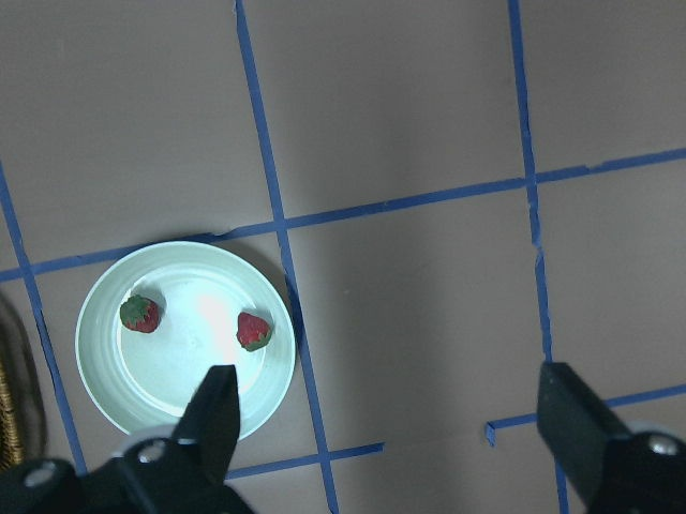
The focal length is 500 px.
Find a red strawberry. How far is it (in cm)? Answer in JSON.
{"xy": [139, 313], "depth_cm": 44.4}
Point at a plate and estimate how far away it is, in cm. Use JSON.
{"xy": [142, 379], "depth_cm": 47.7}
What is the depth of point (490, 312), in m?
0.489
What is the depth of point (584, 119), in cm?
46.4
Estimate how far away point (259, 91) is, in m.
0.445
